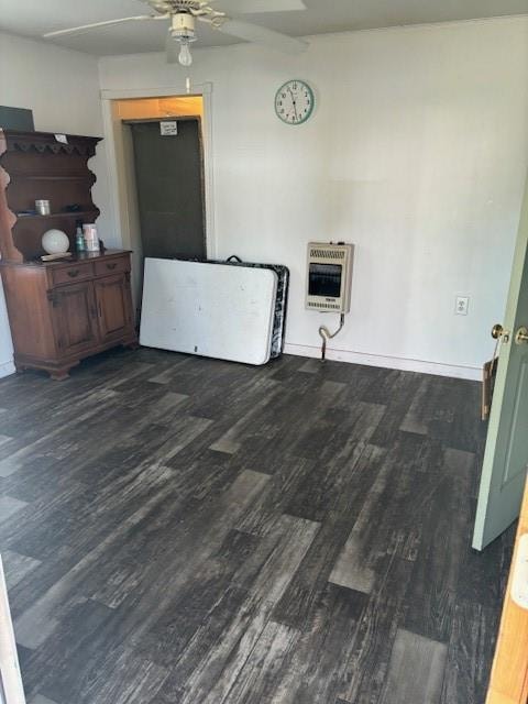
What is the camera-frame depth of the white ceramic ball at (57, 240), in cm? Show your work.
Edges: (41, 242), (69, 242)
Real size parallel to the image plane ≈ 21.2 cm
Apparent size = 69 - 41 = 28 px
Focal length ≈ 520 px
Distance from the camera = focal length · real size / apparent size = 520 · 21.2 / 28 = 393.7 cm
